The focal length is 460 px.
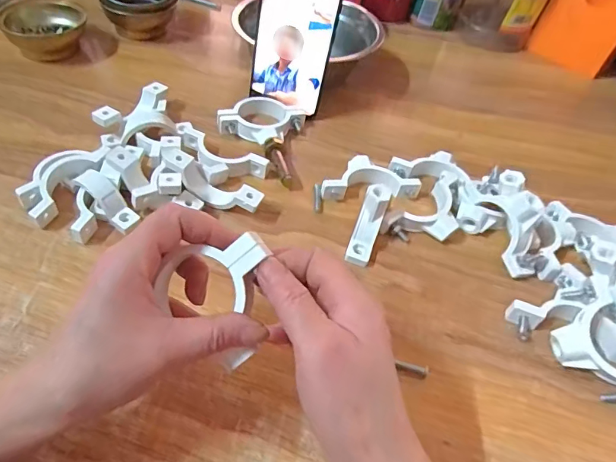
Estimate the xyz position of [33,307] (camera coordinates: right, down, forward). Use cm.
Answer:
(-19.6, 5.5, 30.6)

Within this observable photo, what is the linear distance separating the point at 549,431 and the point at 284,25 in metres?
0.386

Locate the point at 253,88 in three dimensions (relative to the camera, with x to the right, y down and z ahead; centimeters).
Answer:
(-6.0, -15.2, 48.7)

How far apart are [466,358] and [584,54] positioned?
499 millimetres

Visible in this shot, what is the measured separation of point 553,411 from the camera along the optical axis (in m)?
0.329

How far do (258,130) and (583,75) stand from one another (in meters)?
0.462

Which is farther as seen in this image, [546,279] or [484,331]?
[546,279]

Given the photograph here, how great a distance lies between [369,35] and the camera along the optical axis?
0.552 metres

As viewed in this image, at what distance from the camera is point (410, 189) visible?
17.21 inches

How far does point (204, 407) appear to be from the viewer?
0.937 feet

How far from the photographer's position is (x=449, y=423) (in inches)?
12.20

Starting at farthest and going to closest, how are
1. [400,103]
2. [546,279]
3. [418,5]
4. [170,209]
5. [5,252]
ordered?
1. [418,5]
2. [400,103]
3. [546,279]
4. [5,252]
5. [170,209]

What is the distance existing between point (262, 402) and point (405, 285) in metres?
0.147

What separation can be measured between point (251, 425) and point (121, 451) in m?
0.078

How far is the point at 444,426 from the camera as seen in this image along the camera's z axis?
308 mm

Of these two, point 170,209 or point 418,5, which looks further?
point 418,5

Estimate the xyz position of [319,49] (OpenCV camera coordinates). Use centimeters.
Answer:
(0.9, -17.8, 45.5)

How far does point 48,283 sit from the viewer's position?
0.320 meters

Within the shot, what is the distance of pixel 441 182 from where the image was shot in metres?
0.430

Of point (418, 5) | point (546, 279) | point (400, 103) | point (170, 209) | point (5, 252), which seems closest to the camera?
point (170, 209)

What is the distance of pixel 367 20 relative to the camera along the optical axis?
0.545 m

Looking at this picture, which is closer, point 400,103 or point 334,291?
point 334,291
